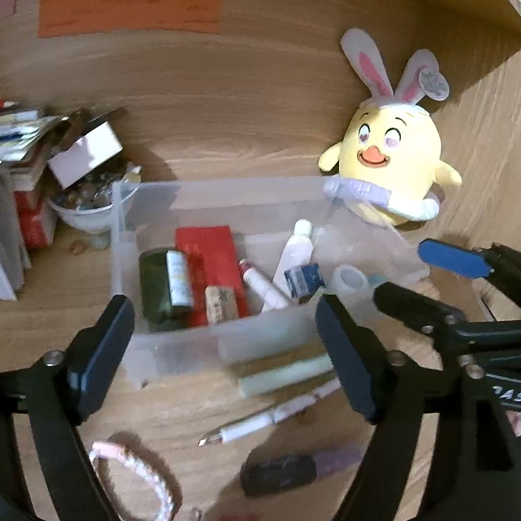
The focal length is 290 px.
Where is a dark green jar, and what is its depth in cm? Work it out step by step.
Location: (159, 286)
Edge pixels: (140, 291), (191, 286)
Size in the image = √((191 − 140)² + (291 − 286)²) = 51 px
Physical size ≈ 3.9 cm
Distance from the camera = focal length × physical size / size in the image = 290 × 3.9 / 51 = 22.2 cm
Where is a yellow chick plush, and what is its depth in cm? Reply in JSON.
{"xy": [393, 162], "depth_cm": 31.6}
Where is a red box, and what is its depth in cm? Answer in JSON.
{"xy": [209, 267], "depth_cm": 26.3}
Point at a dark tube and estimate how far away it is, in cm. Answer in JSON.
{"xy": [283, 470], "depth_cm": 12.9}
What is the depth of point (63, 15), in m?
0.218
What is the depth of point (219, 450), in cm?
15.7
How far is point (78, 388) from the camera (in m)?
0.065
